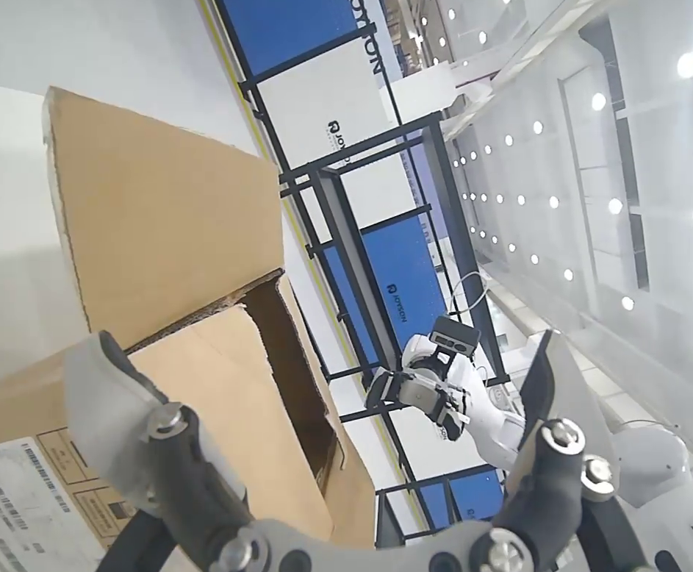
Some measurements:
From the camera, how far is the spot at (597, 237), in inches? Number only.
191.3

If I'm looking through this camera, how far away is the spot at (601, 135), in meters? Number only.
4.343

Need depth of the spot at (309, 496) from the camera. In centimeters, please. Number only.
30.9

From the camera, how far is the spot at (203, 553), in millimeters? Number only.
62

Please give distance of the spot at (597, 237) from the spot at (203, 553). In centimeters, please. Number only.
608.8

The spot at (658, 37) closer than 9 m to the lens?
yes

